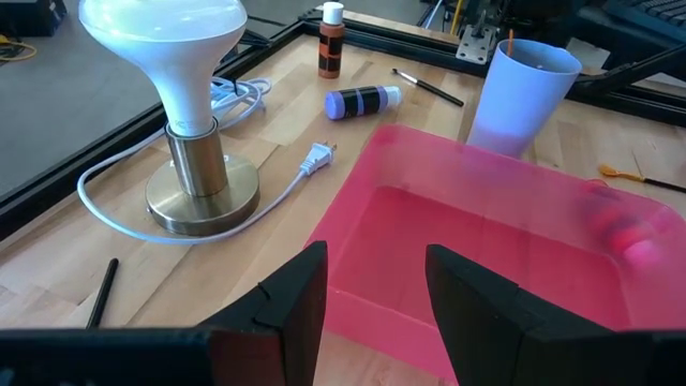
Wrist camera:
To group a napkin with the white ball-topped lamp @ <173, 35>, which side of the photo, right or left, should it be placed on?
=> Left.
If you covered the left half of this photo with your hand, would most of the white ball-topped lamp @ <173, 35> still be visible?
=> No.
